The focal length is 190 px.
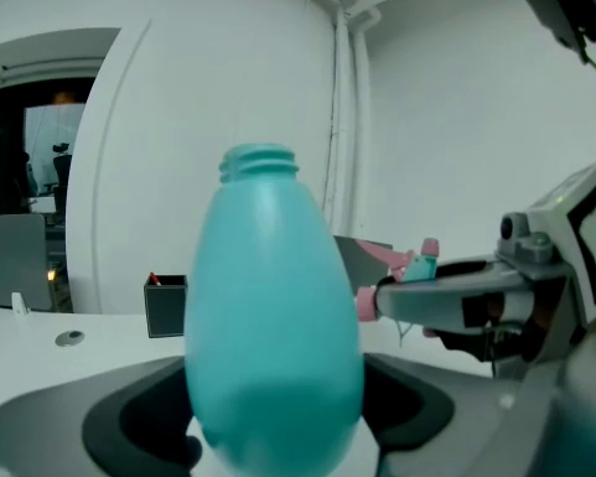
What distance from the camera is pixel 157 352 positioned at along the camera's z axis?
0.800ft

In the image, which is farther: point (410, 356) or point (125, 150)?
point (125, 150)

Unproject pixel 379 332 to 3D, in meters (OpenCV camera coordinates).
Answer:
(0.241, 0.262, 0.481)

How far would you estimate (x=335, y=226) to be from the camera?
89.9 cm

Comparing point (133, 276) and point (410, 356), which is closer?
point (410, 356)

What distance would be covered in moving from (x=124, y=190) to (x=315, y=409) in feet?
2.343

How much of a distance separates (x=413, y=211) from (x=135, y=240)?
1.165 metres

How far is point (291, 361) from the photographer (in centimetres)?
5.7

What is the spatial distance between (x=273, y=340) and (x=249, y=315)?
0.012 meters

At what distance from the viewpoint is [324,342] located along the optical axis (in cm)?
6.3

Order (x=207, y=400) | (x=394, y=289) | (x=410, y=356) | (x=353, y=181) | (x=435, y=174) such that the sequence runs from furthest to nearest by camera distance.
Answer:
1. (x=353, y=181)
2. (x=435, y=174)
3. (x=410, y=356)
4. (x=394, y=289)
5. (x=207, y=400)

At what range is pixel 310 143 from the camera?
0.880 metres

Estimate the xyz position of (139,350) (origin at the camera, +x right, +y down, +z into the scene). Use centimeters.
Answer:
(-28.9, 20.2, 23.2)

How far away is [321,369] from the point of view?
0.196ft

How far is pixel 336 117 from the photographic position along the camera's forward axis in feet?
2.999

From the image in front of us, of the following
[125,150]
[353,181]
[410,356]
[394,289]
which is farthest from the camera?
[353,181]

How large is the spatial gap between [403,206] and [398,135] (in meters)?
0.383

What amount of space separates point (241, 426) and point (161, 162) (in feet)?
2.332

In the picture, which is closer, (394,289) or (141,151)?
(394,289)

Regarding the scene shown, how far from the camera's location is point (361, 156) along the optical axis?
101.3 centimetres

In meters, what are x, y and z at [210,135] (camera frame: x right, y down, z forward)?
(-0.306, -0.385, 0.600)

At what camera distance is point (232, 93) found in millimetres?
626

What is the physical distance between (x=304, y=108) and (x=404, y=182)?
0.606 m
